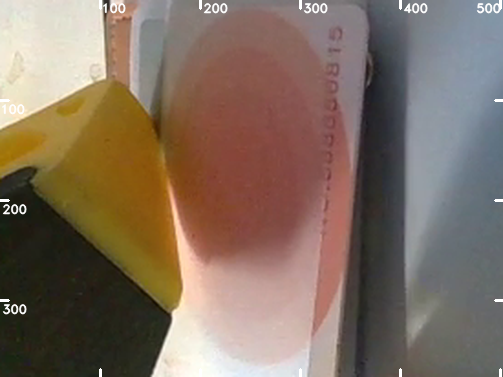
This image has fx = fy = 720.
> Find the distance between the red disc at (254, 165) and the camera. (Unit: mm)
108 millimetres
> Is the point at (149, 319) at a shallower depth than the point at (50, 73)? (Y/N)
Y
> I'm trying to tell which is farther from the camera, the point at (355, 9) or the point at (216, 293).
the point at (216, 293)
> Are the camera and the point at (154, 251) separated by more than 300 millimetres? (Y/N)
N
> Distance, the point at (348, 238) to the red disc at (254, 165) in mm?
21 millimetres
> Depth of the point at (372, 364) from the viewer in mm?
103 millimetres
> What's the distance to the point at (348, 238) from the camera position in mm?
93 millimetres
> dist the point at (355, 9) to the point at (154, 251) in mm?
50 millimetres
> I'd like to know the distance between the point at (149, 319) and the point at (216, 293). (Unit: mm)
12 millimetres
